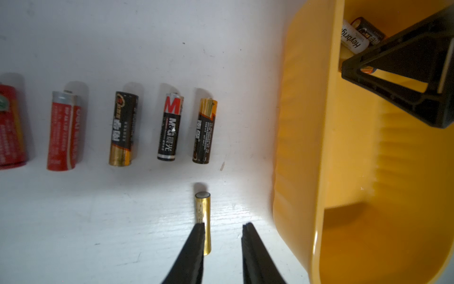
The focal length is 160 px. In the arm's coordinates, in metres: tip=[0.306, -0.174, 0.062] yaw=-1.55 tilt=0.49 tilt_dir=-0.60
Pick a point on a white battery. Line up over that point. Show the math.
White battery: pixel (353, 39)
Where the gripper would land: (211, 200)
Error right in the picture: about 0.144 m
Error up in the picture: about 0.137 m
Picture right, in the arm's axes = (cos(yaw), sin(yaw)) = (cos(-1.55), sin(-1.55)) = (0.021, -1.000)
Picture up, in the arm's axes = (-sin(yaw), cos(yaw)) = (1.000, 0.021)
Move = error right * picture right + error up * picture up = 0.144 * (0.021, -1.000) + 0.137 * (1.000, 0.021) = (0.140, -0.141) m
New position = tip + move = (0.306, -0.174) + (0.140, -0.141) = (0.446, -0.315) m
Distance to move = sqrt(0.140^2 + (-0.141)^2) = 0.199 m
Lined up to begin with (within 0.02 m)? 0.199 >= 0.02, so no
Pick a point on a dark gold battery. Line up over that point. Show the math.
Dark gold battery: pixel (123, 123)
Where the gripper would land: (211, 200)
Error right in the picture: about -0.060 m
Error up in the picture: about 0.060 m
Picture right, in the arm's axes = (cos(yaw), sin(yaw)) = (cos(-1.55), sin(-1.55)) = (0.021, -1.000)
Picture up, in the arm's axes = (-sin(yaw), cos(yaw)) = (1.000, 0.021)
Move = error right * picture right + error up * picture up = -0.060 * (0.021, -1.000) + 0.060 * (1.000, 0.021) = (0.059, 0.061) m
New position = tip + move = (0.306, -0.174) + (0.059, 0.061) = (0.365, -0.113) m
Distance to move = sqrt(0.059^2 + 0.061^2) = 0.085 m
Lined up to begin with (within 0.02 m)? 0.085 >= 0.02, so no
